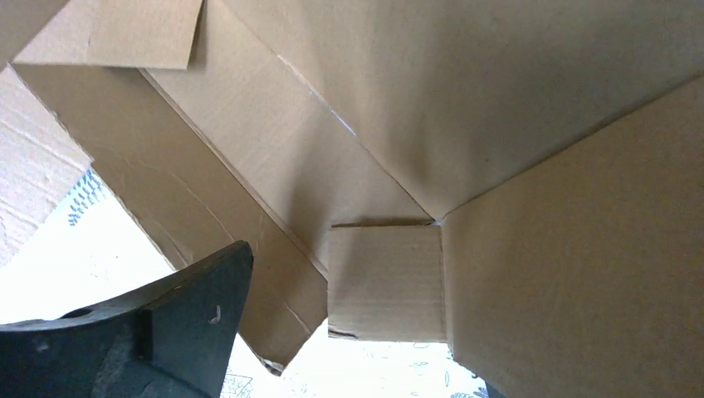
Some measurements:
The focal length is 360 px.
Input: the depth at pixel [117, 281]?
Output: 22.7 cm
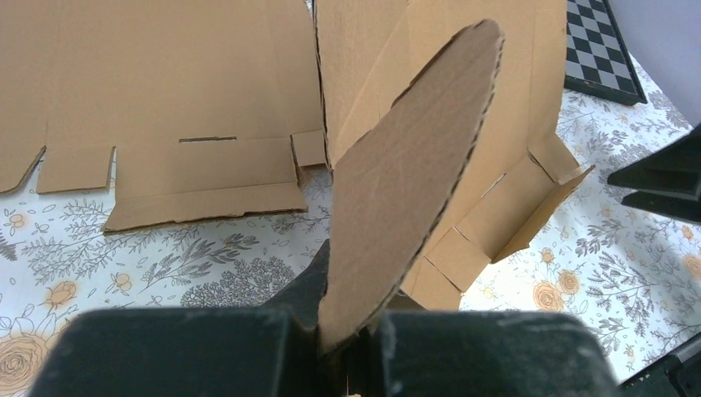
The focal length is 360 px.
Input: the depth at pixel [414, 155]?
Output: 6.9 cm
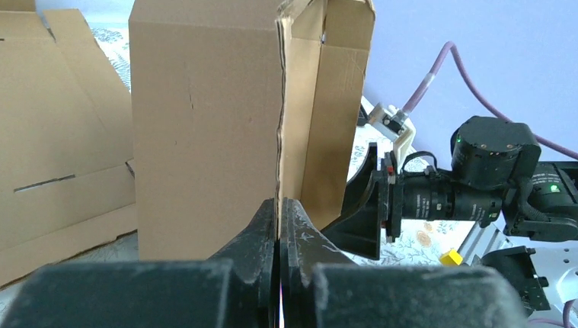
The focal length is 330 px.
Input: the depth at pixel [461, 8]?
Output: 69.0 cm
